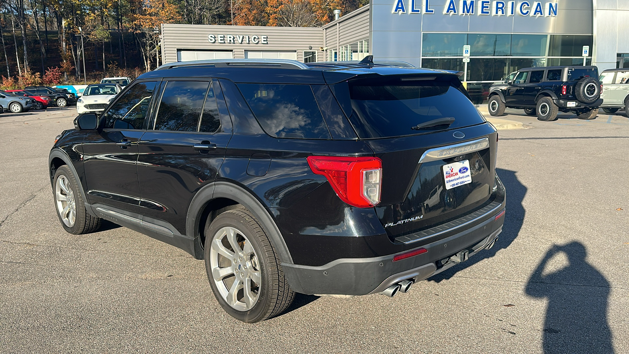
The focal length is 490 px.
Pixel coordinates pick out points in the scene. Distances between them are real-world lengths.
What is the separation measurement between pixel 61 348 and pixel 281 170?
1805 millimetres

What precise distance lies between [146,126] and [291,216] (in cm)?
189

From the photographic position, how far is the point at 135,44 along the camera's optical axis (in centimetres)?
7469

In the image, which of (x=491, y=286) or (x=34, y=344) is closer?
(x=34, y=344)

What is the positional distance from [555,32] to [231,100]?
93.3 feet

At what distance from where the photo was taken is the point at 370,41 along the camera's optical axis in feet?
84.0

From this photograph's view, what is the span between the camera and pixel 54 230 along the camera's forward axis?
18.3 feet

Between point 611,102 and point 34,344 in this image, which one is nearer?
point 34,344

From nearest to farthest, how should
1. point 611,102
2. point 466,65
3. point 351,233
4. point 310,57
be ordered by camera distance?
point 351,233, point 611,102, point 466,65, point 310,57

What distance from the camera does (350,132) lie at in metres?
2.89

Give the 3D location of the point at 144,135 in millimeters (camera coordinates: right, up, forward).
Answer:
(-1429, 353, 4113)

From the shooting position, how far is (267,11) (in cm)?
6209

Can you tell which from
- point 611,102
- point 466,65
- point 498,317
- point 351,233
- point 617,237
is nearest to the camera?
point 351,233

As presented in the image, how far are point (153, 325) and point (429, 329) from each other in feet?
6.21

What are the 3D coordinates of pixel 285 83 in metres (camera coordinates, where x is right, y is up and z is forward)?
(-0.19, 0.62, 3.24)

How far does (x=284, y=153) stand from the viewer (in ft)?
9.89

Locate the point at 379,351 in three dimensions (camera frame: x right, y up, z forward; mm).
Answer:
(405, -1089, 3043)

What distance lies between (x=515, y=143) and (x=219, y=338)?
35.8 feet

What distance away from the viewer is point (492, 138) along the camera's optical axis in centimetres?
367

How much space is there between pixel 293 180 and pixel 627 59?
32112 mm

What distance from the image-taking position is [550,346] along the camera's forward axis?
10.1ft

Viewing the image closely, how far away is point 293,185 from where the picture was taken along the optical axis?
295cm

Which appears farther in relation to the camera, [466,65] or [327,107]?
[466,65]
